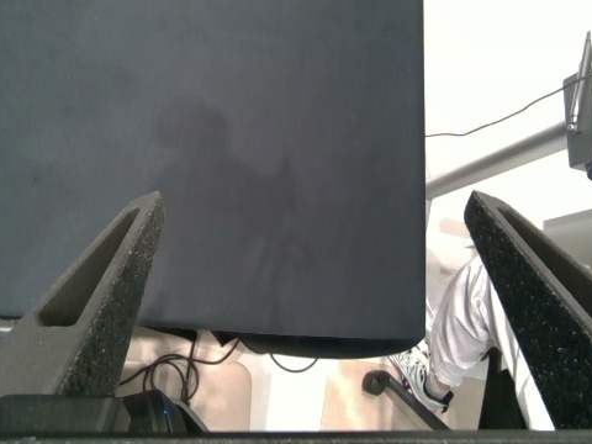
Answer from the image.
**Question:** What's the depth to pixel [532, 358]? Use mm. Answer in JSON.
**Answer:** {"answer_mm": 96}

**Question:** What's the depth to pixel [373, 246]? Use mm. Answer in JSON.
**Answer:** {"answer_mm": 402}

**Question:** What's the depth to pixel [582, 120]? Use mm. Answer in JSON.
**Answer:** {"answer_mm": 648}

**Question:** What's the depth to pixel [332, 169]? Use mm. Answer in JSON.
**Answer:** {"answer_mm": 403}

